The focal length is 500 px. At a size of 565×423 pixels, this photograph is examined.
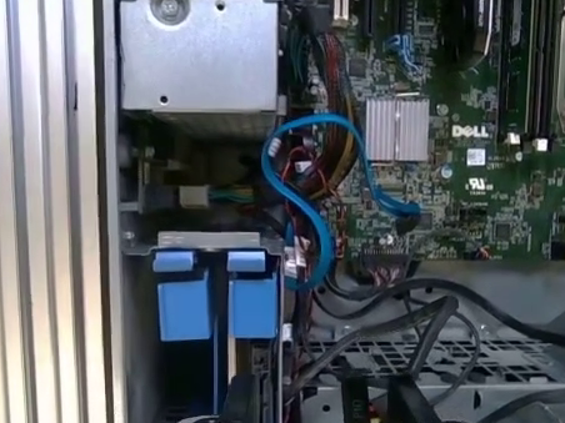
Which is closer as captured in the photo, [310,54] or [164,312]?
[164,312]

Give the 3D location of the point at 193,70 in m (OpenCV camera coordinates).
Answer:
(-0.036, -0.056, 0.200)

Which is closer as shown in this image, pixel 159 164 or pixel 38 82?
pixel 159 164

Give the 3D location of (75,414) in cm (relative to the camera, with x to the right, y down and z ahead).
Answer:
(-15.6, 15.3, 36.1)

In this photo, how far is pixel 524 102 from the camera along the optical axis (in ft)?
1.087

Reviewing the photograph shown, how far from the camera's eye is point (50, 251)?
35.6 centimetres

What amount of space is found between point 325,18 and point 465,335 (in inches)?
9.72

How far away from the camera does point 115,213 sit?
0.199 metres

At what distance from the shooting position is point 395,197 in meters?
0.354

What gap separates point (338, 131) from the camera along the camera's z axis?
28.4 centimetres

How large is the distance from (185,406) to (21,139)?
22.0cm

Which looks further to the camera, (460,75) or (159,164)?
(460,75)

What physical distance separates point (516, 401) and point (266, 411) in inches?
5.50

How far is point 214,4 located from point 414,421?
167mm

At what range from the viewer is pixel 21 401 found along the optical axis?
1.174 ft

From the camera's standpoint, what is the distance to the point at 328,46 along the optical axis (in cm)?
27.6

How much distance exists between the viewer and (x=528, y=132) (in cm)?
33.7

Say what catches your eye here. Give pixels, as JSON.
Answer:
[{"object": "blue cable", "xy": [316, 225]}]
